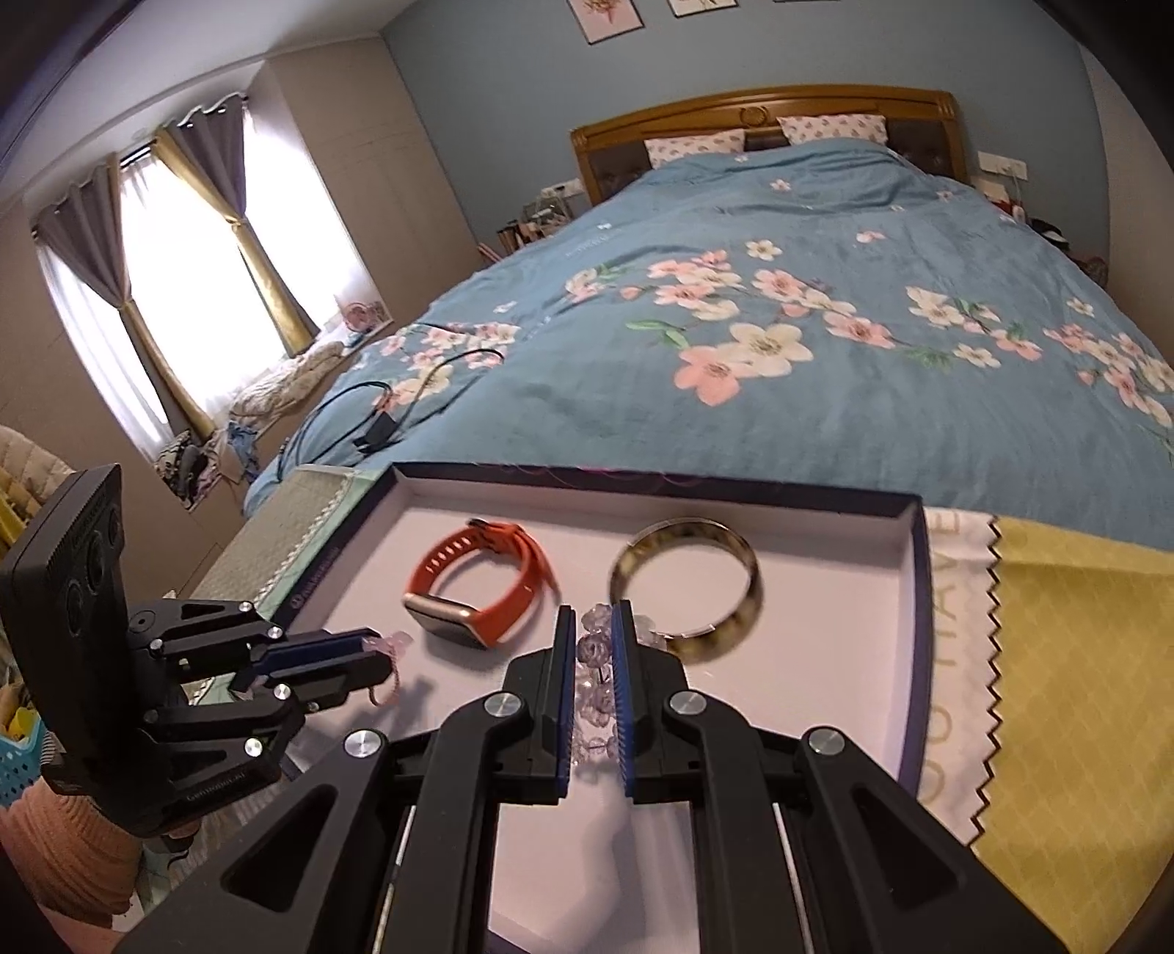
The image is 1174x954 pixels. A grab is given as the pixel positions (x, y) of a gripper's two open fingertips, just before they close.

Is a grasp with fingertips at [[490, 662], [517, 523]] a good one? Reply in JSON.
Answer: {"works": true}

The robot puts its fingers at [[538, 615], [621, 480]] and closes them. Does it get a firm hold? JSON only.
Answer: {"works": false, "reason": "finger_hits_object"}

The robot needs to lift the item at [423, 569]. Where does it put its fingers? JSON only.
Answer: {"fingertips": [[445, 665], [543, 526]]}

